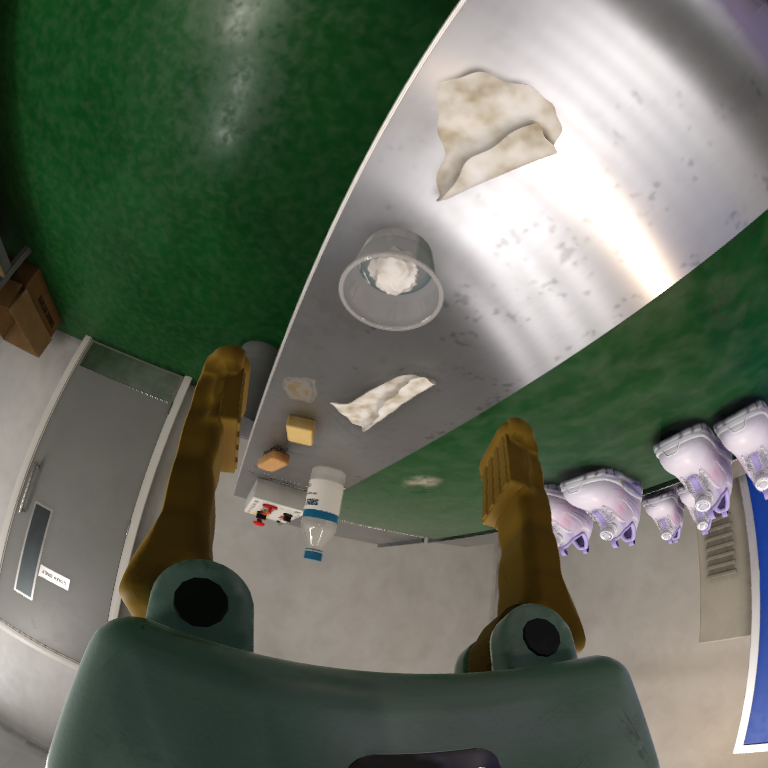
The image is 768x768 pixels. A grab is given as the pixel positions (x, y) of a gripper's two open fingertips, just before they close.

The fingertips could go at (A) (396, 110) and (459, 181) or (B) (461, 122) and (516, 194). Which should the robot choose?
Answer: B

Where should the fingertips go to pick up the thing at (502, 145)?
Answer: [[474, 128], [506, 187]]

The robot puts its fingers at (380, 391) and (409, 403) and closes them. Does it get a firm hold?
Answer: Yes

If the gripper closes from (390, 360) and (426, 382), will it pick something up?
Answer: No

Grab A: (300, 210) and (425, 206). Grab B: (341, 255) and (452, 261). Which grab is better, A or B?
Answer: B

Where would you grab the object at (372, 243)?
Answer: [[335, 250], [456, 270]]

